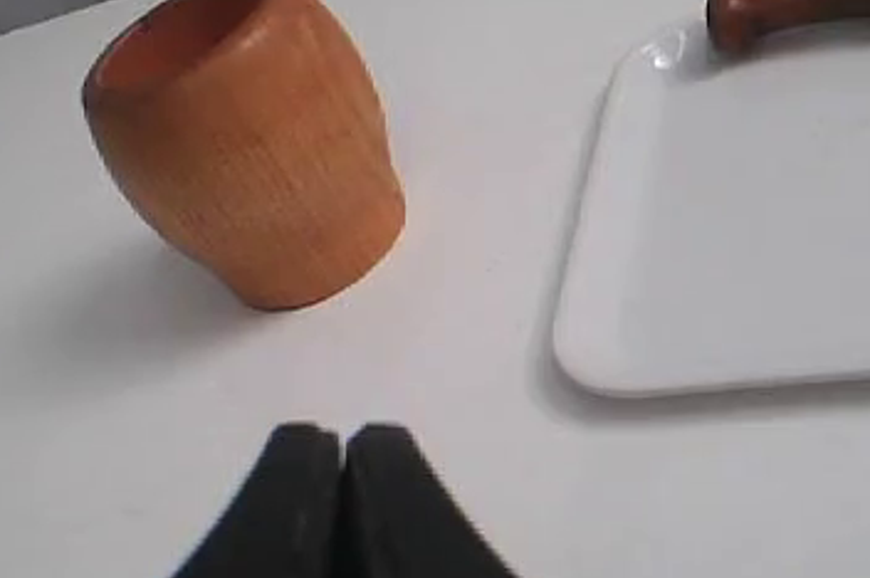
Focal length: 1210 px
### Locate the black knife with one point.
can't see any black knife

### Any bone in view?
no

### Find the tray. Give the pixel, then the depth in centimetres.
(819, 223), 38.1 cm

